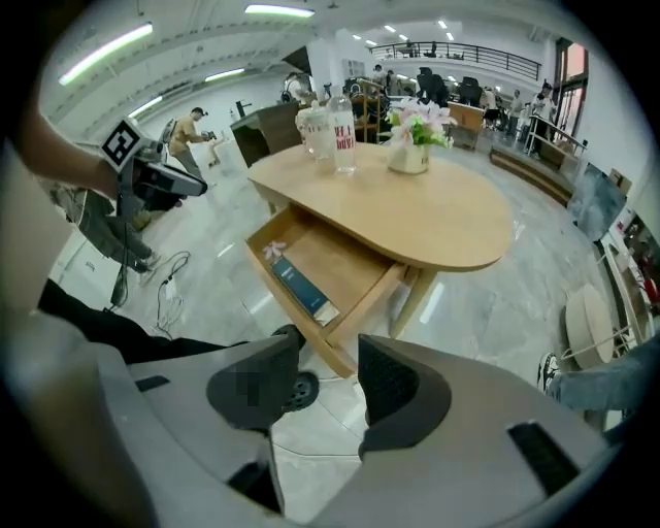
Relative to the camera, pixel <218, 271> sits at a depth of 87.7 cm.
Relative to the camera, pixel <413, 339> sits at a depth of 50.3 cm.
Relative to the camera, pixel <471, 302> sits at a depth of 52.9 cm.
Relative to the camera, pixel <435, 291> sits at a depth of 59.7 cm.
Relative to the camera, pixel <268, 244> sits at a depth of 42.6 cm.
